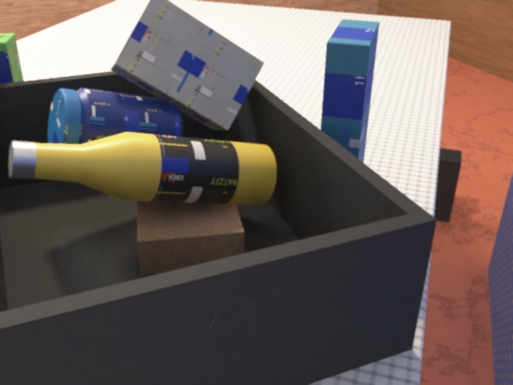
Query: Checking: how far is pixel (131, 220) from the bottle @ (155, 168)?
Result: 13.1 cm
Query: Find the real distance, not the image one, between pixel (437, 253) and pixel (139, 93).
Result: 130.3 cm
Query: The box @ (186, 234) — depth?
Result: 52.6 cm
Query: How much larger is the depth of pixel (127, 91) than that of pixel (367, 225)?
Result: 28.1 cm
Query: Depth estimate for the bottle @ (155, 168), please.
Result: 50.3 cm
